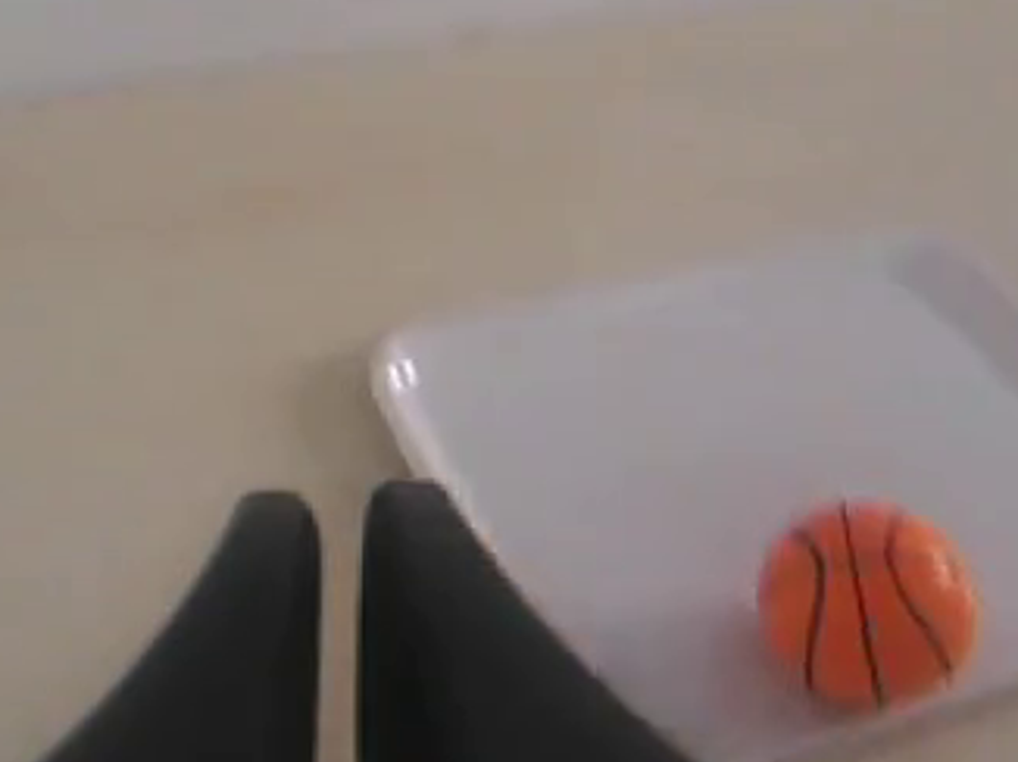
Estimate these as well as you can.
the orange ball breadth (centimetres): 6.0
